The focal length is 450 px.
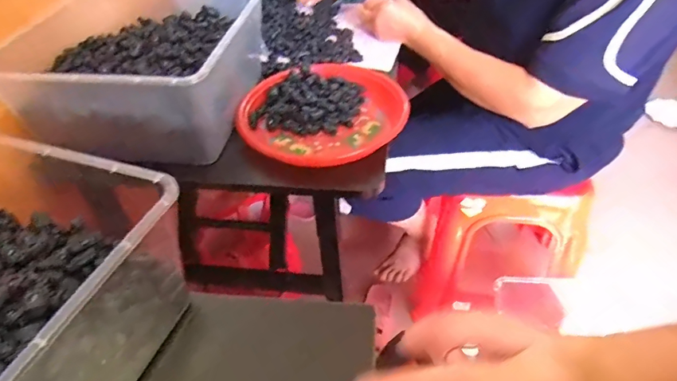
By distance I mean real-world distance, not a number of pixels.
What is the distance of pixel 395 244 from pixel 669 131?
4.816 ft

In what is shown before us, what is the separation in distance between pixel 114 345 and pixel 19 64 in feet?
1.555

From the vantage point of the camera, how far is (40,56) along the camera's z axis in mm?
649

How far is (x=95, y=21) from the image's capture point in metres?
0.722

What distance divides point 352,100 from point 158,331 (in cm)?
42.7

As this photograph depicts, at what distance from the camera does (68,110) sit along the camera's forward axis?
1.885ft

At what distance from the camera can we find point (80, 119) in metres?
0.591

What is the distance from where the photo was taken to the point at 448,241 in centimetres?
111.3

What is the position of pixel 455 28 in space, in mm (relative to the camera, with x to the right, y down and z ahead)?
(288, -400, 1117)

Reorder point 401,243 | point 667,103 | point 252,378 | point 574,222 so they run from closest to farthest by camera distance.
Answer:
point 252,378 → point 574,222 → point 401,243 → point 667,103

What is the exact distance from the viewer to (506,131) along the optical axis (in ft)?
2.877

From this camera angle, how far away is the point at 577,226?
100.9 centimetres

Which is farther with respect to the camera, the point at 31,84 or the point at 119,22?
the point at 119,22

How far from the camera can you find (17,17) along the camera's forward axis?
62.7 centimetres

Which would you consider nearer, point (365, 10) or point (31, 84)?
point (31, 84)

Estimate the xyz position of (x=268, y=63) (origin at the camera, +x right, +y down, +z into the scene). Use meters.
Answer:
(-0.126, -0.228, 0.812)

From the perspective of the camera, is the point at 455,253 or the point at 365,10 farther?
the point at 455,253

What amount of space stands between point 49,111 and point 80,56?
0.140 meters

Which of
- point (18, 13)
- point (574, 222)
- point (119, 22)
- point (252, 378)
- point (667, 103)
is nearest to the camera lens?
point (252, 378)

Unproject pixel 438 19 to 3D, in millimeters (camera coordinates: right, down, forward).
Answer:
(249, -426, 1131)

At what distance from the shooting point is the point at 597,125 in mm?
792

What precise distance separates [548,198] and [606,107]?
0.262 metres

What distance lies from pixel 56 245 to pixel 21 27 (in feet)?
1.300
